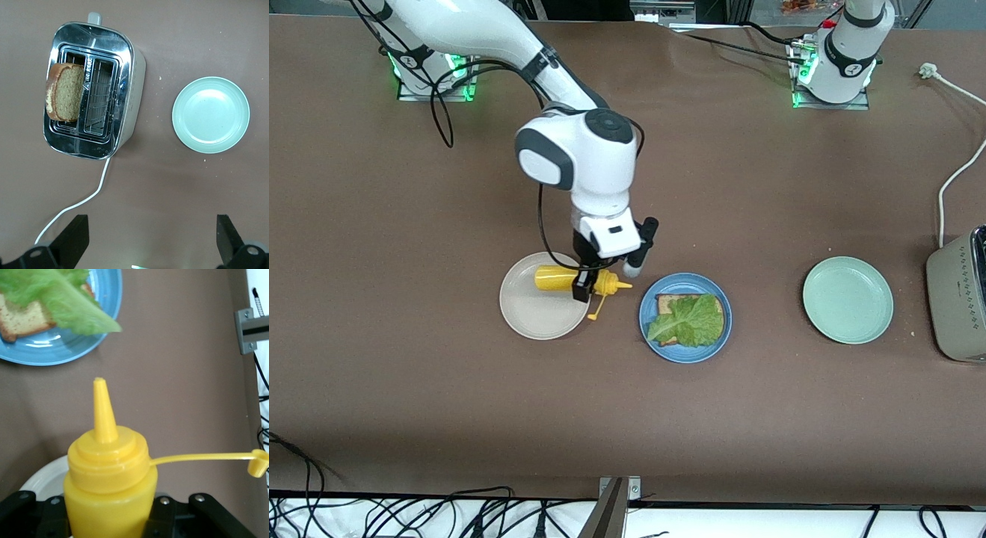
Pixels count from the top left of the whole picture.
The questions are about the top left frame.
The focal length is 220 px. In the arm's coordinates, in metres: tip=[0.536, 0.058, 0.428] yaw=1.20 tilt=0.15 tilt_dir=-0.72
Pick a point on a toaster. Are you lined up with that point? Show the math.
Toaster: pixel (92, 89)
Going straight down, the gripper lands at: (171, 123)
Error right in the image ~ -0.141 m
Error up in the image ~ 0.095 m
Image right, in the arm's axes = (cos(yaw), sin(yaw)) = (cos(1.20), sin(1.20)) = (0.362, 0.932)
Image up, in the arm's axes = (-sin(yaw), cos(yaw)) = (-0.932, 0.362)
Move = error right * image right + error up * image up = -0.141 * (0.362, 0.932) + 0.095 * (-0.932, 0.362) = (-0.140, -0.097) m
New position = tip + move = (0.536, 0.058) + (-0.140, -0.097) = (0.396, -0.039) m
Distance to move = sqrt((-0.140)**2 + (-0.097)**2) = 0.170 m
Lined up (within 0.02 m)? 0.170 >= 0.02, so no
